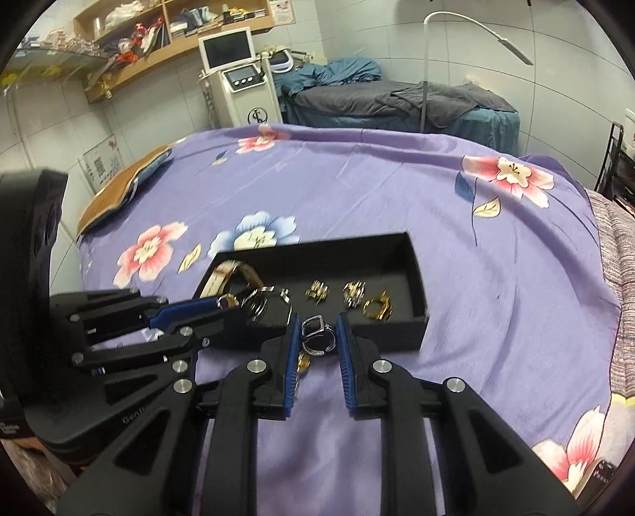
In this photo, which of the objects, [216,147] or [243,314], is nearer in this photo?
[243,314]

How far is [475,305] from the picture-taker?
0.172 metres

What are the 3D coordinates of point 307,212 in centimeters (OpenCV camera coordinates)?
(-1.3, -6.4, 34.5)

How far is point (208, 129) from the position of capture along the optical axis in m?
1.637

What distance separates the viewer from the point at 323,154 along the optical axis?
483mm

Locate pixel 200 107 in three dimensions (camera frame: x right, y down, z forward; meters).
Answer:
(-0.916, -1.176, 1.495)

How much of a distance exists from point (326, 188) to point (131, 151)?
1932mm

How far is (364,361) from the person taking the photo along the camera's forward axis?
0.085 meters

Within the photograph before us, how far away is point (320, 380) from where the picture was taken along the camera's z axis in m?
0.166

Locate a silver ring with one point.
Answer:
(316,332)

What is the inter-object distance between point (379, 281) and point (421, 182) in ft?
0.649

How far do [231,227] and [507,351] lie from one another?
37.3 cm

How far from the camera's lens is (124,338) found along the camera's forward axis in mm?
227

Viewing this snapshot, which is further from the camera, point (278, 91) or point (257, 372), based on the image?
point (278, 91)

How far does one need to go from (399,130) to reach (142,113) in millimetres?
1819

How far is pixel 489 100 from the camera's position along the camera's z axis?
0.643 m

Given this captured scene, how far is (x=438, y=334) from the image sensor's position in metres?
0.167

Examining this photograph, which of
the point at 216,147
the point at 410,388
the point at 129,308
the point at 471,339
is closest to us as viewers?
the point at 410,388
